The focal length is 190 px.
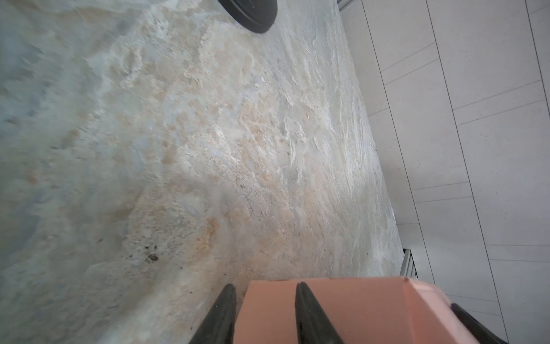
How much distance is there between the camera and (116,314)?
0.107m

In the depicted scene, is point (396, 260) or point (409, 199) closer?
point (396, 260)

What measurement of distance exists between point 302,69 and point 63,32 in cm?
28.3

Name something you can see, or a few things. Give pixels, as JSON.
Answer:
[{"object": "box panel", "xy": [357, 312]}]

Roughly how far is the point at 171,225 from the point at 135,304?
4.6 centimetres

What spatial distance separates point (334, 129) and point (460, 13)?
16.51 inches

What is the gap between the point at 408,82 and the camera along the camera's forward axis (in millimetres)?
523

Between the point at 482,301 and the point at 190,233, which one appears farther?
the point at 482,301

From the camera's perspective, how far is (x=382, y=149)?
59.6cm

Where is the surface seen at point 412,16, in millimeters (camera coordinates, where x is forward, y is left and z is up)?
(490, -373, 396)

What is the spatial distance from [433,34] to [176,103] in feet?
2.117

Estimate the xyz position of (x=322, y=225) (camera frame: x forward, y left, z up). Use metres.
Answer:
(0.275, -0.081, -0.058)

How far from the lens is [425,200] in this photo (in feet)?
1.834

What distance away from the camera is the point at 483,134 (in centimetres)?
45.8

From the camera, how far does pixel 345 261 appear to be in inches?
11.93

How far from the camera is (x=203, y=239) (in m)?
0.149

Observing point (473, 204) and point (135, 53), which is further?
point (473, 204)

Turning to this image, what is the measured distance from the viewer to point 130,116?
128mm
